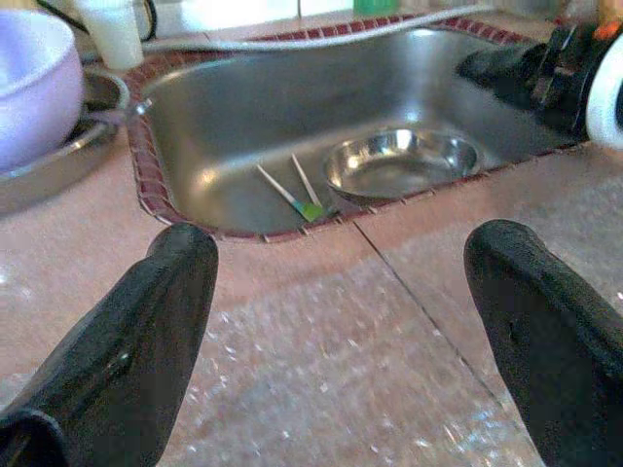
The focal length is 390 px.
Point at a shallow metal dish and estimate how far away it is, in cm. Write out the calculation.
Position in the image: (390, 164)
Endpoints: (329, 183), (466, 141)
Apparent size = √((466 − 329)² + (183 − 141)²) = 143 px
True size ≈ 16.5 cm
Distance = focal length × true size ÷ apparent size = 390 × 16.5 ÷ 143 = 45.0 cm
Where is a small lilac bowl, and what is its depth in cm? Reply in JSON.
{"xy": [42, 87], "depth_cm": 21.1}
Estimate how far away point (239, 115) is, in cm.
48.2
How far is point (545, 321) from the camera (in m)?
0.070
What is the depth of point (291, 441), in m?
0.128
